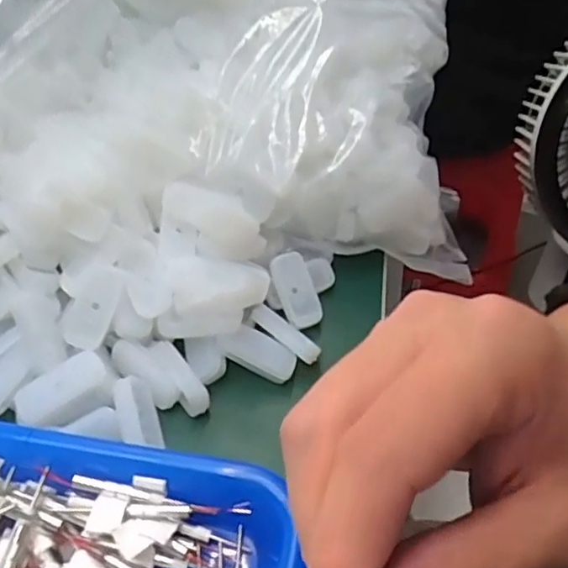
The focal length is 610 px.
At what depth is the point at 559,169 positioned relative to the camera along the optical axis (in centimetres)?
53.6

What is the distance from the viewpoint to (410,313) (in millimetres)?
167

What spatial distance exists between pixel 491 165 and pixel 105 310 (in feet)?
3.056

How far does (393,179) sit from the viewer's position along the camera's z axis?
36.2 centimetres

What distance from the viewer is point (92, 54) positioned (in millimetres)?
467

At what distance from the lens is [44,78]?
417mm

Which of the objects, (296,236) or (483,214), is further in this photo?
(483,214)

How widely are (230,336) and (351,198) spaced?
111mm

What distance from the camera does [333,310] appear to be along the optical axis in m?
0.365

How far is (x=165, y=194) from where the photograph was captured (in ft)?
1.070

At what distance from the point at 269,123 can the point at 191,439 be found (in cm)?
17.5

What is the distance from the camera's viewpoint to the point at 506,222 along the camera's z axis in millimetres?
1244

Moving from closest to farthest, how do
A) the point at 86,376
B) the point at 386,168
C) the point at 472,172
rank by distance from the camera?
the point at 86,376
the point at 386,168
the point at 472,172

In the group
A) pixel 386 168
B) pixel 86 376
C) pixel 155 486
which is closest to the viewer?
pixel 155 486

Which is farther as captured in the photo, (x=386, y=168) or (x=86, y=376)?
(x=386, y=168)

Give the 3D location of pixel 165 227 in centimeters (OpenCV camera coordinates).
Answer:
(-6.2, -3.0, 32.6)

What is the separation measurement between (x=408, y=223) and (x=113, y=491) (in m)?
0.224

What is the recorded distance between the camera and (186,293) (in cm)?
30.9

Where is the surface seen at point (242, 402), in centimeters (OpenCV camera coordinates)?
(-2.1, 6.1, 31.4)

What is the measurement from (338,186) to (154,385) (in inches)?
5.91

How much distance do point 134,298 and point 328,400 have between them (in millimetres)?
189

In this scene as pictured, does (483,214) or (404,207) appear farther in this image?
(483,214)

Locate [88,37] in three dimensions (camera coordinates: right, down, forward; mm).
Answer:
(-152, -192, 483)
